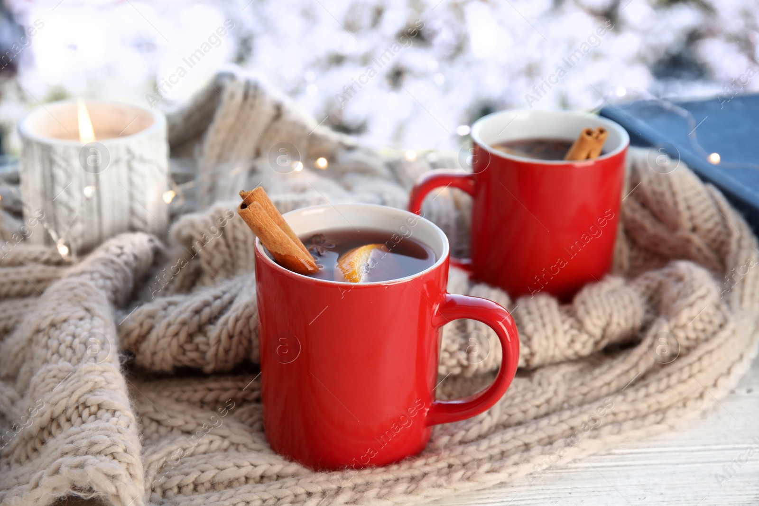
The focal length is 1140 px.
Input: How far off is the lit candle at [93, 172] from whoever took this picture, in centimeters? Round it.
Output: 59 centimeters from the camera.
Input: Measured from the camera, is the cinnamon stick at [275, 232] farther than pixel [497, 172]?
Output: No
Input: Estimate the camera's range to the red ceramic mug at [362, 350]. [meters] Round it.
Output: 0.46 meters or so.
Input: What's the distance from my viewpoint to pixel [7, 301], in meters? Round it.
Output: Maybe 0.58 meters.
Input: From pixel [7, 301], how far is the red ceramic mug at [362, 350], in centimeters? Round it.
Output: That's roughly 21 centimeters.
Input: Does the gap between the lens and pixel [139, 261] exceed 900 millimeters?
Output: No
